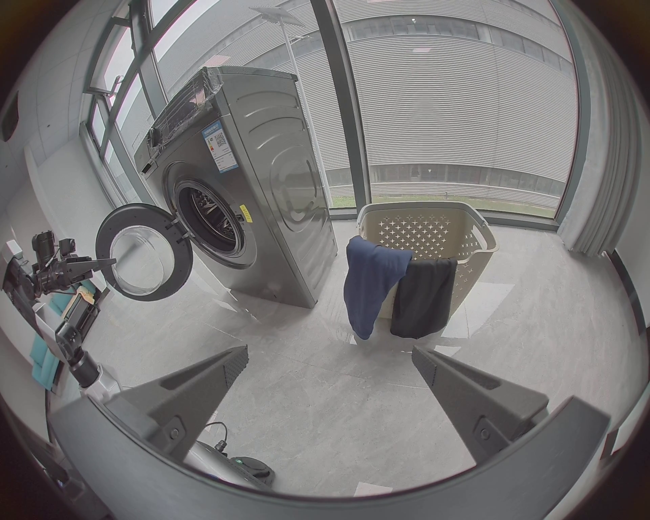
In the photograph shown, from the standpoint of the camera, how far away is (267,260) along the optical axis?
559mm

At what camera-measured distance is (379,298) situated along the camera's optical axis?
0.431 meters

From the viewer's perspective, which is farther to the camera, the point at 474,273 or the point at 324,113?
the point at 324,113

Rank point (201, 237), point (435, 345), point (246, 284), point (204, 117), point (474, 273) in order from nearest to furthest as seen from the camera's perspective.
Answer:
point (204, 117) → point (474, 273) → point (435, 345) → point (201, 237) → point (246, 284)

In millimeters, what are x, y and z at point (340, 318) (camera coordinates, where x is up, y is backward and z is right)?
(-236, -681, 57)

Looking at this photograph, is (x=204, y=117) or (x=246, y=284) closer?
(x=204, y=117)

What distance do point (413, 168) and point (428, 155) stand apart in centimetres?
11.3

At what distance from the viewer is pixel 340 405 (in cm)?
45.0

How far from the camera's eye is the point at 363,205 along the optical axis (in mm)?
1004

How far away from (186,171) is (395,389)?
2.982 ft

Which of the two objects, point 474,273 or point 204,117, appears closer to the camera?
point 204,117

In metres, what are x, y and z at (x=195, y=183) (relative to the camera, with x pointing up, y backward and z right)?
(0.223, -0.414, -0.382)

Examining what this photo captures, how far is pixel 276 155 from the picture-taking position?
42.4cm

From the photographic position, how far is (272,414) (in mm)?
457

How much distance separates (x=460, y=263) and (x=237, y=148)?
56.7 centimetres

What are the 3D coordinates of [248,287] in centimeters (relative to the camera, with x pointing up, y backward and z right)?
(-13.3, -79.3, -37.1)

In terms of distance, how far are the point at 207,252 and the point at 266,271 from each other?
0.341 metres

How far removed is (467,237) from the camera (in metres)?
0.487

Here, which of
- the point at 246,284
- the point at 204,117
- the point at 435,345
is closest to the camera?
the point at 204,117

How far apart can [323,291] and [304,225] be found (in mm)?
335

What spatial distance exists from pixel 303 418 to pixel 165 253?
807 mm

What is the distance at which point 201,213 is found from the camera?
0.646 m

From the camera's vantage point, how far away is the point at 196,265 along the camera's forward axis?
1.251 metres
